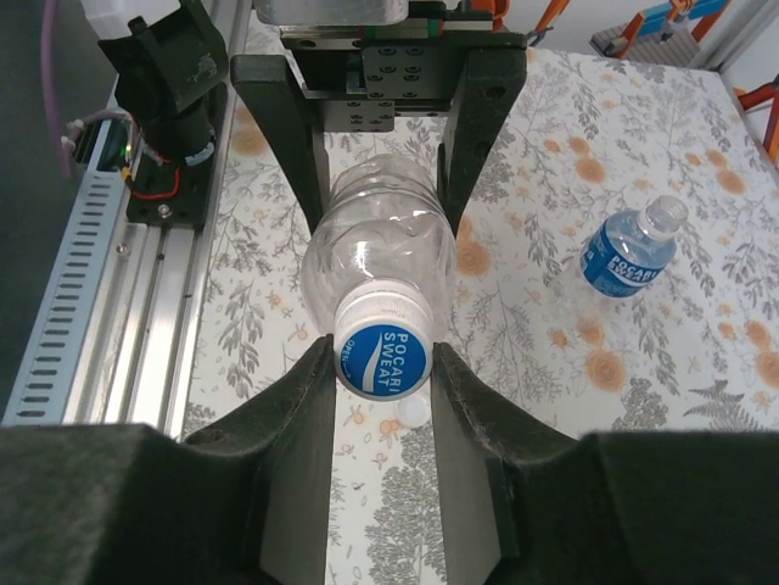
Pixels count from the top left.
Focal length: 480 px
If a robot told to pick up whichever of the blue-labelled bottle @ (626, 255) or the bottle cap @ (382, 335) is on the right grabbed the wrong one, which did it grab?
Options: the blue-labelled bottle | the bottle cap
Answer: the bottle cap
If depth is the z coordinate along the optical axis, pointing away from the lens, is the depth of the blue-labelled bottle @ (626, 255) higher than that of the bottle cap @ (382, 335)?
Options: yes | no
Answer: yes
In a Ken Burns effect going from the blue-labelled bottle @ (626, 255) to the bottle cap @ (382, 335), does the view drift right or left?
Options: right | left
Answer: left
